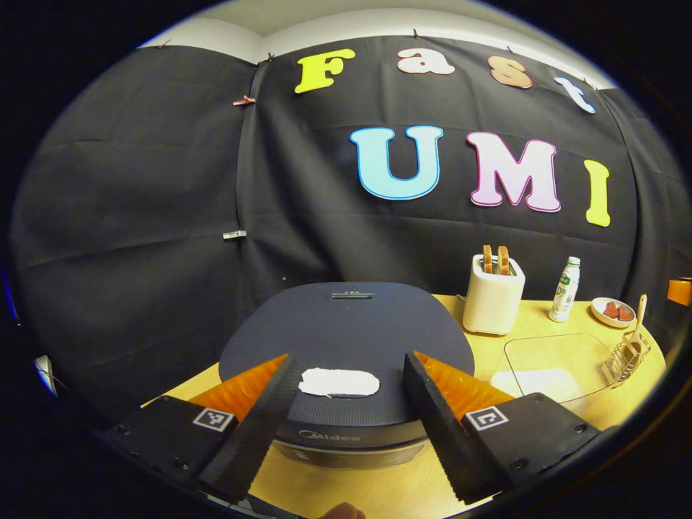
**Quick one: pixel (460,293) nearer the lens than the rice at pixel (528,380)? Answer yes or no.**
no

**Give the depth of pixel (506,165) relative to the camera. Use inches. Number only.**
22.3

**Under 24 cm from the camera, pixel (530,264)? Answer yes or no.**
no

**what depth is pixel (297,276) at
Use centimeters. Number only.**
88.0

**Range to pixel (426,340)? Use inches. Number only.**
6.8

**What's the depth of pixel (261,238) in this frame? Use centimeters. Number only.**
89.5

